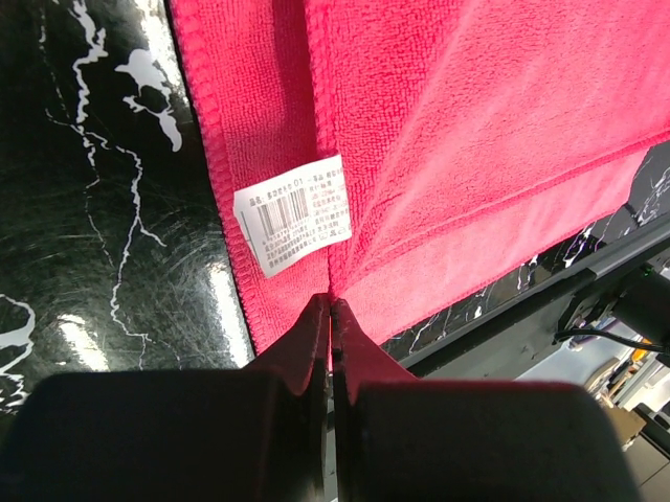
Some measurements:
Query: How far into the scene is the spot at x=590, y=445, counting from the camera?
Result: 3.0 cm
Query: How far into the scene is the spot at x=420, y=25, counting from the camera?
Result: 12.3 cm
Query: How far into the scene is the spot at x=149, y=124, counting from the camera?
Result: 10.5 cm
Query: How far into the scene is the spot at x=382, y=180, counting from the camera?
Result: 15.1 cm
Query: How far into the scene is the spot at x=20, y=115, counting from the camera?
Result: 9.0 cm
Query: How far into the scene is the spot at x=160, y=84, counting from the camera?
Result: 10.1 cm
